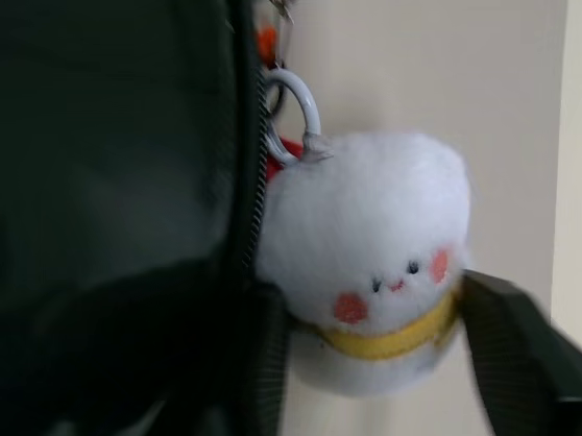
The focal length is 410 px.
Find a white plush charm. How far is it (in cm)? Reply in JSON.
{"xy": [365, 275], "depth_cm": 8.2}
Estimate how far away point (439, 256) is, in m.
0.085
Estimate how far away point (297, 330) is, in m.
0.091
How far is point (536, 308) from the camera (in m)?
0.079
